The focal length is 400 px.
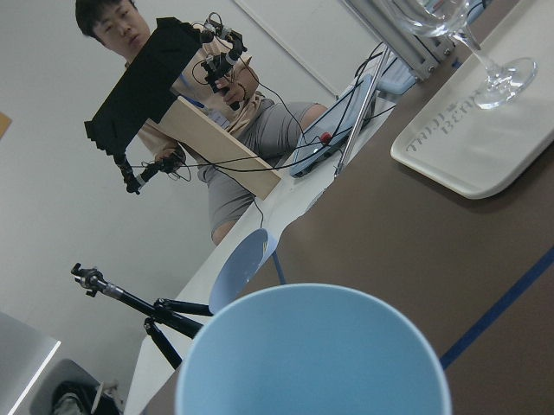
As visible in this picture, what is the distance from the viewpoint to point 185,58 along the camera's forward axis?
111.6 cm

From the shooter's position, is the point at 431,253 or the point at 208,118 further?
the point at 208,118

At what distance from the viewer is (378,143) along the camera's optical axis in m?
0.61

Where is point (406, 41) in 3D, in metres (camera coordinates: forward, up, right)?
(0.582, 0.244, 0.186)

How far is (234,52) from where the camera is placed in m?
1.24

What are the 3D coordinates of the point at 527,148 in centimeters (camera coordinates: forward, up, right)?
(35.8, 5.5, 22.3)

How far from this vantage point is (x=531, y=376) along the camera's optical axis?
0.25 m

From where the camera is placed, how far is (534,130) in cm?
36.4

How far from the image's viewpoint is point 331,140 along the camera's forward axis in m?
1.01

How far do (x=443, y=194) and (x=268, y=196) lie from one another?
33.82 inches

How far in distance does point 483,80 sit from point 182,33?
85.7 centimetres

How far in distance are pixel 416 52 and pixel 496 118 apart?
0.712 feet

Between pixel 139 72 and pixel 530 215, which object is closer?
pixel 530 215

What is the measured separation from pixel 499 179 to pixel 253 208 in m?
1.00

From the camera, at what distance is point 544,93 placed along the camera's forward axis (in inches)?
15.07

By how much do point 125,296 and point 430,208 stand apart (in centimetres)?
59.0

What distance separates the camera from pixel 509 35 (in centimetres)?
49.5

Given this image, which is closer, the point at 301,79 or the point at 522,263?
the point at 522,263

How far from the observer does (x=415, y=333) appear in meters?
0.17

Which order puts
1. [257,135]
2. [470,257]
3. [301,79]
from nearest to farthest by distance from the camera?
[470,257], [257,135], [301,79]

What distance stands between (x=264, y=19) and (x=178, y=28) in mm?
1379

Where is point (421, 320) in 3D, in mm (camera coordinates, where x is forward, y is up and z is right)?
(344, -95, 123)

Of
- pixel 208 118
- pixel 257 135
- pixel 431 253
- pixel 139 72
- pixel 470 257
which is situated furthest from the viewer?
pixel 257 135
